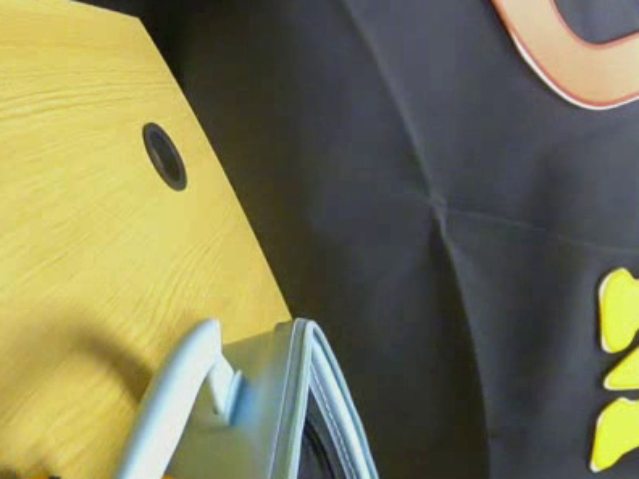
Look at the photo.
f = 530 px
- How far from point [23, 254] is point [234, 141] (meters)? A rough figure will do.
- about 0.31 metres
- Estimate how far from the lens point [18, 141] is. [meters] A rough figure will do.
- about 0.16 metres
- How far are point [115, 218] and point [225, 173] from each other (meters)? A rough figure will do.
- about 0.24 metres
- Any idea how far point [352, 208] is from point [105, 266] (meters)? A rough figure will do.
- about 0.29 metres
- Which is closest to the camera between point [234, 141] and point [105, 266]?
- point [105, 266]
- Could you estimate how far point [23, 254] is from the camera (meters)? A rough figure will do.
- about 0.14 metres
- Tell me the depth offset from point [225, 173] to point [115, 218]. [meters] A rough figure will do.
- about -0.23 metres
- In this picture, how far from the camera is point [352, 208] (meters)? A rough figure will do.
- about 0.45 metres
